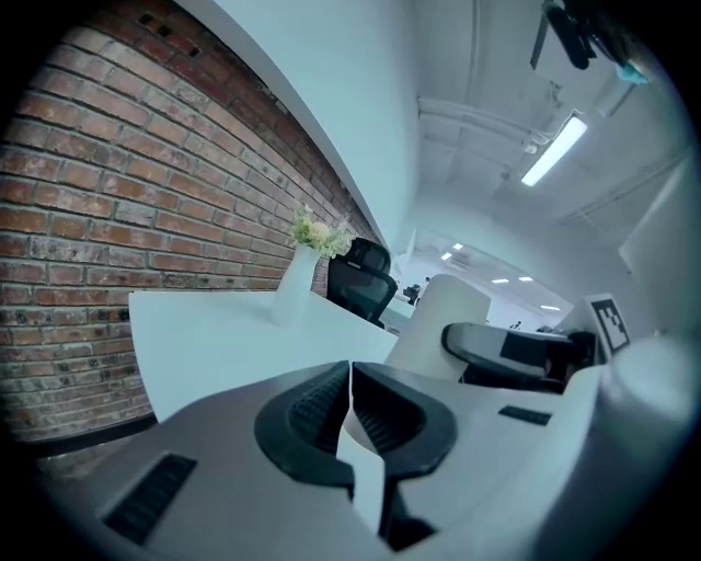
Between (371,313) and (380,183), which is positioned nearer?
(371,313)

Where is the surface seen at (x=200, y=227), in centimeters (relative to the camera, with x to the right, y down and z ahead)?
(-49.3, -17.4, 42.3)

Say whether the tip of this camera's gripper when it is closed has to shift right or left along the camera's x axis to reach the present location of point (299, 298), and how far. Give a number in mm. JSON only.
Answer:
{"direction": "left", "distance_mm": 152}

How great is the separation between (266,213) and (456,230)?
10.142 ft

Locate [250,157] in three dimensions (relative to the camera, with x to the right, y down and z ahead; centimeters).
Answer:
(-36.0, -44.2, 46.1)

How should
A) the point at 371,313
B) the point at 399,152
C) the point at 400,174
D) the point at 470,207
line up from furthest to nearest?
the point at 470,207 → the point at 400,174 → the point at 399,152 → the point at 371,313

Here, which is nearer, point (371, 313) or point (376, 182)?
point (371, 313)

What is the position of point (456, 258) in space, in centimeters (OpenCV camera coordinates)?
(326.8, -67.8, 460.6)

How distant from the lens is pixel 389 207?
170.2 centimetres

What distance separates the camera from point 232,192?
471 millimetres

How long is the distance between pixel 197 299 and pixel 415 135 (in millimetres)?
2416

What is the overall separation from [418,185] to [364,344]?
3345 millimetres

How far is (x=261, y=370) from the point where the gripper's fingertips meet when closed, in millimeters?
260

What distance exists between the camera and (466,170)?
87.66 inches

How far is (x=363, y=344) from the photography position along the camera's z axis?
22.01 inches

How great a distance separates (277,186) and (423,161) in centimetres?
286.3

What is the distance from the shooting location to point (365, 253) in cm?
97.8

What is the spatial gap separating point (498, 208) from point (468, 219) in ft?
2.366

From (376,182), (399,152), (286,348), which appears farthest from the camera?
(399,152)

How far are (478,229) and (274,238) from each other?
3.295m

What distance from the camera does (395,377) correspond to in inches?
3.23

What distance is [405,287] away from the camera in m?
5.147

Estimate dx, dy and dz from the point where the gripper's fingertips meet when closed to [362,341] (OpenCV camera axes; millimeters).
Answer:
(34, 170, 470)

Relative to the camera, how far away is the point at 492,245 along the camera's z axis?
7.957 feet

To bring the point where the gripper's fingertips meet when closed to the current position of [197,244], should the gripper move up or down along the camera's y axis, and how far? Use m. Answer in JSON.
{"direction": "up", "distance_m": 0.171}

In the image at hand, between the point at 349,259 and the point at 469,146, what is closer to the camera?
the point at 349,259

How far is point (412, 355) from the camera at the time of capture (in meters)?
0.124
